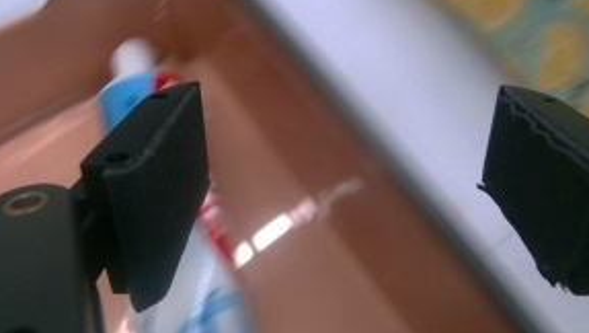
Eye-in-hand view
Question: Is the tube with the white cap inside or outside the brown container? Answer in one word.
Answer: Inside

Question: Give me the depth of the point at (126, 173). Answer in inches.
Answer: 2.9 inches

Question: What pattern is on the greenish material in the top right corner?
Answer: It has rounded yellow shapes on a green background.

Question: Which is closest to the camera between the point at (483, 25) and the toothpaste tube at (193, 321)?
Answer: the toothpaste tube at (193, 321)

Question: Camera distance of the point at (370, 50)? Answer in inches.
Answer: 9.6 inches

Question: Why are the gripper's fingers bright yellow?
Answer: The gripper's fingers are not yellow; they are black.

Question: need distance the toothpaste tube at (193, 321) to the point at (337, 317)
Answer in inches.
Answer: 2.5 inches

